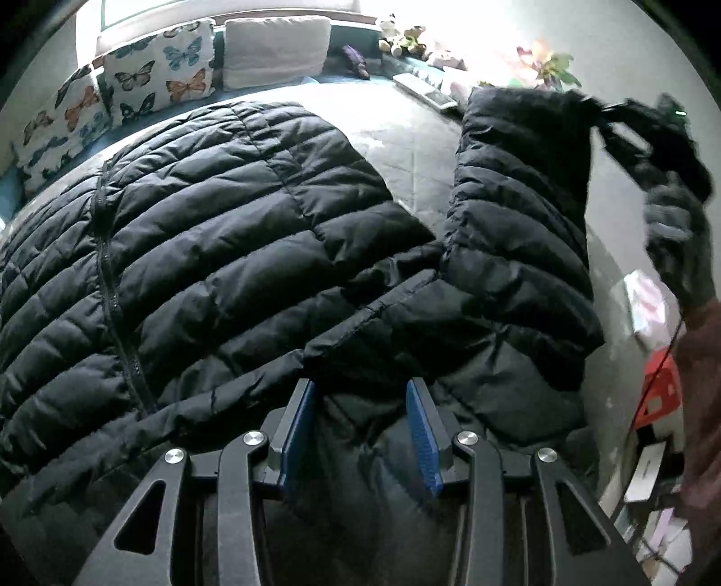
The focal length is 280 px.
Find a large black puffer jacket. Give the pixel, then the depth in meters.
<216, 252>, 0.16 m

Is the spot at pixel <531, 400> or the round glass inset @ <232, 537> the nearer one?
Not visible

